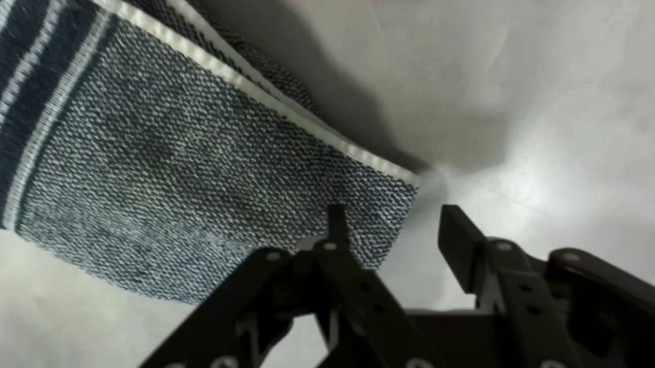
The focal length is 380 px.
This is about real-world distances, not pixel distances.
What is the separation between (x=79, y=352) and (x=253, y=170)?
30.3cm

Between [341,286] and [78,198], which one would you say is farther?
[78,198]

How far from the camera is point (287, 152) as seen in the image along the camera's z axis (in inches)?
8.37

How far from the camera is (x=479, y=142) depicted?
226 mm

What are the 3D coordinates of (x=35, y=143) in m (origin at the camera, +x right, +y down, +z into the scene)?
(-0.164, -0.024, 0.210)

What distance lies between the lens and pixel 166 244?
231 mm

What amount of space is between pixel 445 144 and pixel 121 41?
0.638ft

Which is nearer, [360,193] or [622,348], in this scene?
[622,348]

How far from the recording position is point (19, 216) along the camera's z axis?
0.223 m

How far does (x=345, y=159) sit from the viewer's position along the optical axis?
0.706 ft

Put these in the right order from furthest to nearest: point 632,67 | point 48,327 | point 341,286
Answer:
point 48,327 → point 632,67 → point 341,286

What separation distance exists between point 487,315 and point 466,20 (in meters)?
0.175

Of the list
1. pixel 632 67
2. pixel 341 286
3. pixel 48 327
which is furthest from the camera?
pixel 48 327

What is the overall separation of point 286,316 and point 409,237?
5.95 inches

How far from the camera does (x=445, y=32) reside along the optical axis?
0.215 m

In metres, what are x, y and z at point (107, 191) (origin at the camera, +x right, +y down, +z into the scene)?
(-0.127, 0.003, 0.216)

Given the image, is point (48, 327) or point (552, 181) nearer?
point (552, 181)

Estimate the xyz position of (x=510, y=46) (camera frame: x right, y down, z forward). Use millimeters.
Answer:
(102, -78, 210)

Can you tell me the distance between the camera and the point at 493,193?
0.232 meters

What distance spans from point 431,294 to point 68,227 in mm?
237

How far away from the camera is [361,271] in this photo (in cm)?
10.4

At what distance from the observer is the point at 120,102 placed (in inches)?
8.34

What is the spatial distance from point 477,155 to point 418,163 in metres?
0.035
